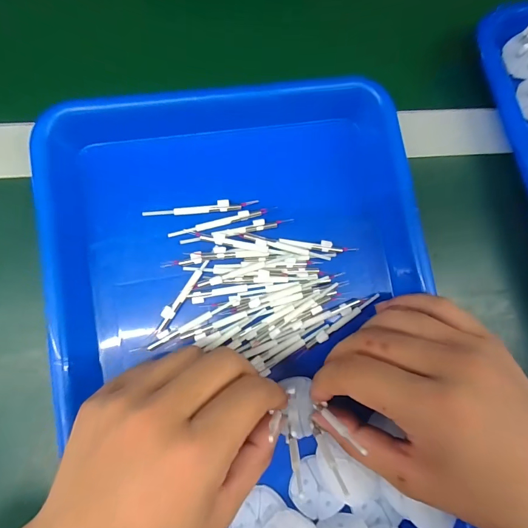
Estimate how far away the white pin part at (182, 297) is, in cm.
22.9
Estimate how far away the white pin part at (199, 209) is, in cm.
23.9
